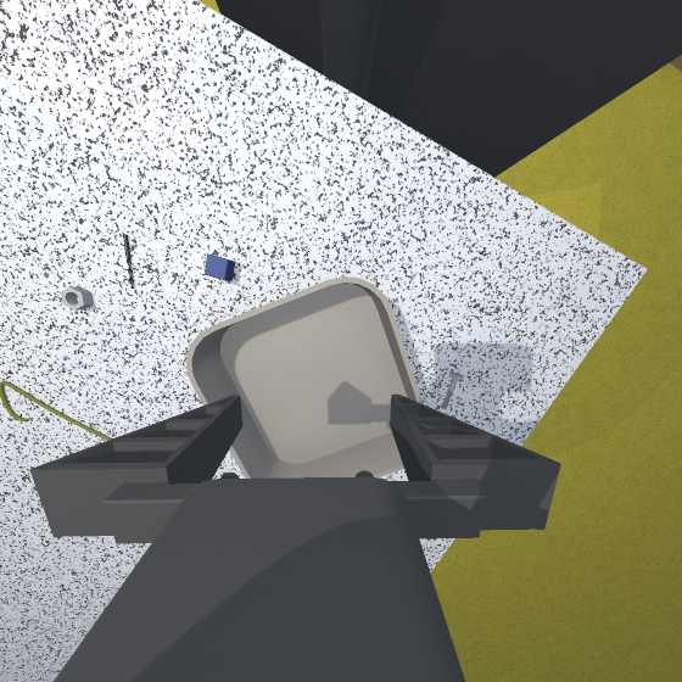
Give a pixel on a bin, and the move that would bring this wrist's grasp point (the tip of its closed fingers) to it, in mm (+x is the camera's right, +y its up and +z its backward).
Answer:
(309, 381), offset (-22, -11, -147)

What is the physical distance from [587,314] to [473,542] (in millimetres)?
1855

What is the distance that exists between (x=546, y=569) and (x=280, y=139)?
8.356 ft

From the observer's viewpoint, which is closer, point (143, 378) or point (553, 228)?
point (553, 228)

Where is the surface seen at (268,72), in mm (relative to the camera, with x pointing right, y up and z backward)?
(-61, 226, -203)

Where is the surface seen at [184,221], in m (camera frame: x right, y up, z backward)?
(-0.147, 0.113, -0.227)

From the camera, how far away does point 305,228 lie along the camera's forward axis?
0.761ft

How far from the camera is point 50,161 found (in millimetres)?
213

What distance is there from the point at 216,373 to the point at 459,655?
285.5 cm

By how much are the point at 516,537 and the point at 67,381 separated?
2.194 meters

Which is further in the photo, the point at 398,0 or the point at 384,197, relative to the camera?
the point at 398,0

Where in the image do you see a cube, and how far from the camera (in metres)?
(219, 267), 0.220 metres

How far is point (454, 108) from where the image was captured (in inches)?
22.01

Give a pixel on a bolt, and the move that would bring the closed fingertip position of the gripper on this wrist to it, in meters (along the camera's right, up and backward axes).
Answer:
(451,387), offset (0.133, -0.018, -0.147)

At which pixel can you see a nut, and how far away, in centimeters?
(72,297), 23.6 centimeters

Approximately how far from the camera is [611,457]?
4.522ft

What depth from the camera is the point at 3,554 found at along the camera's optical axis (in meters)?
0.309

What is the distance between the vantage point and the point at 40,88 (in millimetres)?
201

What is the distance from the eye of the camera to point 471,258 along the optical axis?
24.3 cm

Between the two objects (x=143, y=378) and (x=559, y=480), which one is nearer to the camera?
(x=143, y=378)

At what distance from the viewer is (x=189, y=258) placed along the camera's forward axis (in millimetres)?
235
